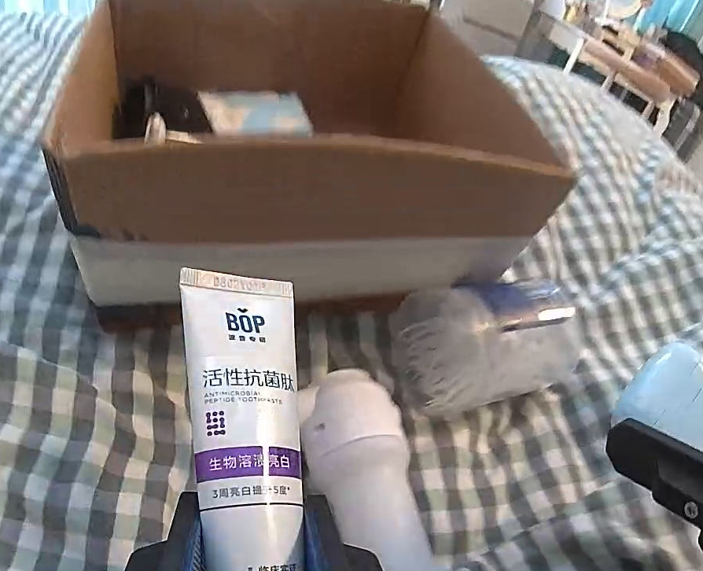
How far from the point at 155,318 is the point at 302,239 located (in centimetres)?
7.9

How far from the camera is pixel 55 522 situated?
0.133 meters

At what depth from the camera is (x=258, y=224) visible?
0.572 ft

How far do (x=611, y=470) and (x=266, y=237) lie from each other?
0.694 ft

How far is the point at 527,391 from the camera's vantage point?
0.787 feet

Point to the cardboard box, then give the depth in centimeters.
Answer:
(300, 195), 17.0 centimeters

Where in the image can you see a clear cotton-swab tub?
[485,348]

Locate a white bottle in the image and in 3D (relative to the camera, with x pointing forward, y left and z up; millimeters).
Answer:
[366, 469], at (178, -7, -70)

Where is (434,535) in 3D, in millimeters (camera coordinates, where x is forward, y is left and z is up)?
(186, -40, -103)

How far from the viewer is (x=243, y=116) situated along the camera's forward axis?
295 millimetres

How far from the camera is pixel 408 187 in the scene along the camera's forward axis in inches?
7.11

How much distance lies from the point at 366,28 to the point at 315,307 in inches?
8.06

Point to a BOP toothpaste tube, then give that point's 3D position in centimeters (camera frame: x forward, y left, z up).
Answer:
(246,446), at (10.1, 2.3, -3.5)

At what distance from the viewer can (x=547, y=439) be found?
0.233 m

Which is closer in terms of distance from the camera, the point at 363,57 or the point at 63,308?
the point at 63,308

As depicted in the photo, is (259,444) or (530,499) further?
(530,499)

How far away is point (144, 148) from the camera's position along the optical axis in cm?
13.6

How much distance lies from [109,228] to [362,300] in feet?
0.420

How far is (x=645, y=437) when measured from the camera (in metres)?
0.123

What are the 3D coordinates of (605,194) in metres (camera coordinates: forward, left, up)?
(0.356, -0.211, 0.083)

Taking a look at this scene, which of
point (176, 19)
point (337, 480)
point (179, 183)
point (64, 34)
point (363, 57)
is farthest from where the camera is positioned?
point (64, 34)
